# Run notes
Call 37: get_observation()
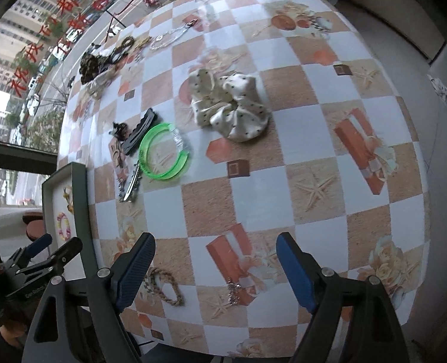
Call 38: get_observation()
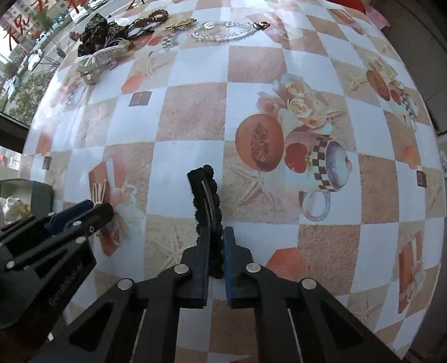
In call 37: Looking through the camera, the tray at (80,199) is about 26.8cm away.
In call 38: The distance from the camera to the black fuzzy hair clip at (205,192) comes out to 12.7cm.
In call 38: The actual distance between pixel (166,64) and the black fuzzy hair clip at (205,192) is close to 16.6cm.
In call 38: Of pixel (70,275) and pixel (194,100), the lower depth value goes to pixel (70,275).
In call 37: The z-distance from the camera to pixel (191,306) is 20.5cm.
